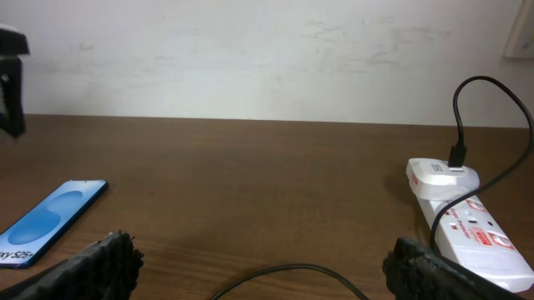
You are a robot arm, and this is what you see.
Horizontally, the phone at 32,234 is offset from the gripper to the left.
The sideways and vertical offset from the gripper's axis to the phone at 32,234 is 0.292m to the left and 0.166m down.
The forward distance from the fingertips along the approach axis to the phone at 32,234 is 0.187m.
